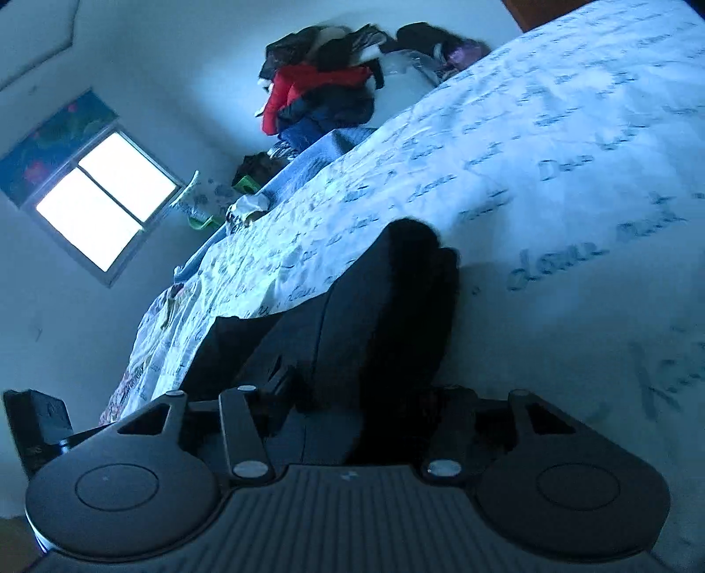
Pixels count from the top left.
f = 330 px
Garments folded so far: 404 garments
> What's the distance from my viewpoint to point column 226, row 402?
Approximately 8.4 cm
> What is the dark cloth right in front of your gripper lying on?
It is lying on a pale sheet printed with handwriting-style words.
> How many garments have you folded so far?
I have folded 404 garments so far.
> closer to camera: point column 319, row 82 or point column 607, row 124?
Point column 607, row 124
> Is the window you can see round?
No, the window is rectangular.
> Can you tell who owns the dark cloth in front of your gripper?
No, I can't tell from the photo who owns it.
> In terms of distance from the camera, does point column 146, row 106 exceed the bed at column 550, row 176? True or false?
True
